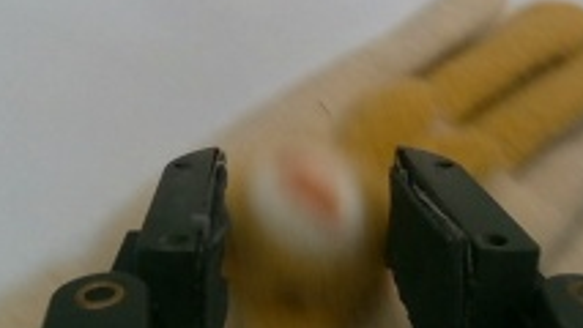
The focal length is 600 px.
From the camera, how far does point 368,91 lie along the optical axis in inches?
5.94

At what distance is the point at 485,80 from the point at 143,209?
92 millimetres

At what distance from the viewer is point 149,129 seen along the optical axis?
0.153 m

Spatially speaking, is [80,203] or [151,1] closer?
[80,203]

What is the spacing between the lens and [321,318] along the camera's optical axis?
100mm

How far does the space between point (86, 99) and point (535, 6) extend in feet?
0.422

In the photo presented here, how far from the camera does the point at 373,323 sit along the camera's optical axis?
11.3 cm

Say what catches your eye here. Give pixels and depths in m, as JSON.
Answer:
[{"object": "glove", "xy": [524, 94], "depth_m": 0.157}]

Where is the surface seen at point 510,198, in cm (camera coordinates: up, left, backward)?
(-0.8, -4.8, -13.4)

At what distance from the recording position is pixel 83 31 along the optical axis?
166 millimetres

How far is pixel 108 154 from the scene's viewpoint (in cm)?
14.9

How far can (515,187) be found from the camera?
0.137m

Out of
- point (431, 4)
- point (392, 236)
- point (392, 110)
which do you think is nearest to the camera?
point (392, 236)

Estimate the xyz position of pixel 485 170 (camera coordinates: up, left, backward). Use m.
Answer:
(-0.001, -0.041, -0.127)

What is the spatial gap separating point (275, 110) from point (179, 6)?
45 millimetres

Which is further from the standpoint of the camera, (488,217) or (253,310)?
(253,310)

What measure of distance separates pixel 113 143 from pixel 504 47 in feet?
0.352

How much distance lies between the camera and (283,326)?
9.9 cm
